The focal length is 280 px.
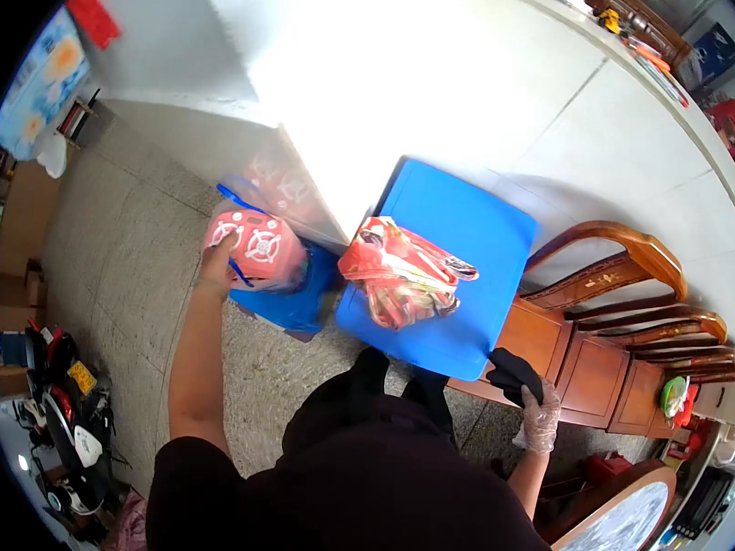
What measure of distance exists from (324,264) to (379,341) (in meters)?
0.31

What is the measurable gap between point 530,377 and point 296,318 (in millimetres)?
657

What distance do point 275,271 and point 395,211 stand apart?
0.30m

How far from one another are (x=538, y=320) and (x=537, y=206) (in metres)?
0.49

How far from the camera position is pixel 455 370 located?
0.61m

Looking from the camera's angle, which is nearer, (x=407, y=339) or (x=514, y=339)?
(x=407, y=339)

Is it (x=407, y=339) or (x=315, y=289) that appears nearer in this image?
(x=407, y=339)

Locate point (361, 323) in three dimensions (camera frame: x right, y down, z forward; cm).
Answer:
(-1.5, 10.6, 61.9)

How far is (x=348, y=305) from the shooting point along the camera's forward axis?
0.62 m

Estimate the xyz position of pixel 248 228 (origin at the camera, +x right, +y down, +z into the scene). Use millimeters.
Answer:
(-259, -100, 569)

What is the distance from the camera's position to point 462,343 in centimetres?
60.7

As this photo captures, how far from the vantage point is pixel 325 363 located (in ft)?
4.28

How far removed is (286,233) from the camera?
57.0 cm

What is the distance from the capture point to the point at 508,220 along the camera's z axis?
59.8cm

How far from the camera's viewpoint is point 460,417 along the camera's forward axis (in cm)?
121.6

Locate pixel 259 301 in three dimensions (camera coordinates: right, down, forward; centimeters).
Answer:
(-31.9, 7.6, 78.5)

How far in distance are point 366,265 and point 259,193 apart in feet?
0.95

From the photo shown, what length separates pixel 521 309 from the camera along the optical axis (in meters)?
0.86

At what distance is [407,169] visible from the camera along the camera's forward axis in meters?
0.64

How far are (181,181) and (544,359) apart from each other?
2119mm
